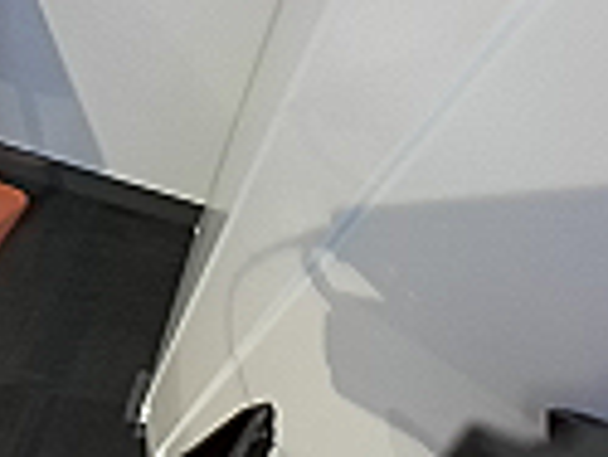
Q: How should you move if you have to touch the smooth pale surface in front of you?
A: Slowly and gently, to avoid scratching it.
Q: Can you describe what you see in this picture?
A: A tilted, blurry view shows pale, smooth panels with shadows across them, a dark floor on the left with a bit of orange at the edge, and dark gripper parts along the bottom.
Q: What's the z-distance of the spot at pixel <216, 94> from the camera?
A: 905 mm
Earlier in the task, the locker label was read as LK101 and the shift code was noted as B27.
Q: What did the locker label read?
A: The locker label read LK101.
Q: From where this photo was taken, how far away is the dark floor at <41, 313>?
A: 961 mm
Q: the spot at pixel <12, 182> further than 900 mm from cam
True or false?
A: true
